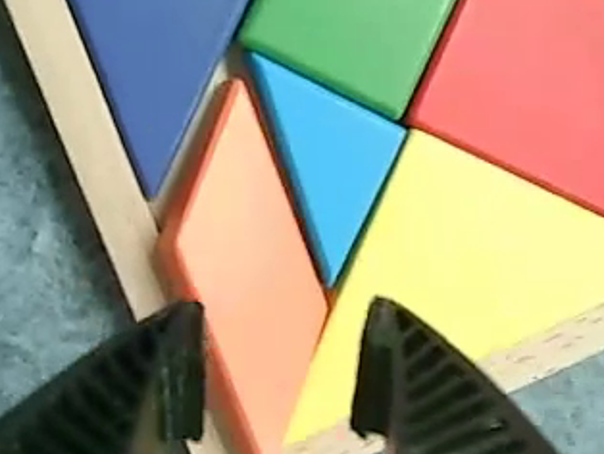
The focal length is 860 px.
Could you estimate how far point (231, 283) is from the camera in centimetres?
16.5

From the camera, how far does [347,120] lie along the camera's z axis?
0.545 feet

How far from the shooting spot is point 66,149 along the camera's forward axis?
0.511 feet

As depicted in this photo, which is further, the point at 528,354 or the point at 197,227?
the point at 528,354

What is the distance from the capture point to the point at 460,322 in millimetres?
177

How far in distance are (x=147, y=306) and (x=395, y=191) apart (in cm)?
5.3

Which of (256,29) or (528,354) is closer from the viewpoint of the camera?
(256,29)

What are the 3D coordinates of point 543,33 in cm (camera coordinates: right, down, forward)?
(4.9, -3.9, 17.4)

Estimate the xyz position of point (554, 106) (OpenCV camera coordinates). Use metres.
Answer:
(0.051, -0.024, 0.177)

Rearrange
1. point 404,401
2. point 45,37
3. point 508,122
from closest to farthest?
1. point 404,401
2. point 45,37
3. point 508,122

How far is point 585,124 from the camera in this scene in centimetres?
17.9

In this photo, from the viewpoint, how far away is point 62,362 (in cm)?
16.8

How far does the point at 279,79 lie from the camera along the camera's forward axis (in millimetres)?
162

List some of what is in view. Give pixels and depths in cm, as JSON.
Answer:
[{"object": "dark blue triangle", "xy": [168, 8], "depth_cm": 15.6}, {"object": "orange parallelogram", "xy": [245, 260], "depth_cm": 16.6}, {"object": "yellow triangle", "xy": [483, 260], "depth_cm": 17.7}, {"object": "small light blue triangle", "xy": [327, 154], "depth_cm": 16.6}, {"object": "red triangle", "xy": [541, 68], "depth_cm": 17.5}]

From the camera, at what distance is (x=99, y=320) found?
169mm

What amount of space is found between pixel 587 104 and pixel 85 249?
10.5 cm

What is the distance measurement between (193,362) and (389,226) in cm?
6.3
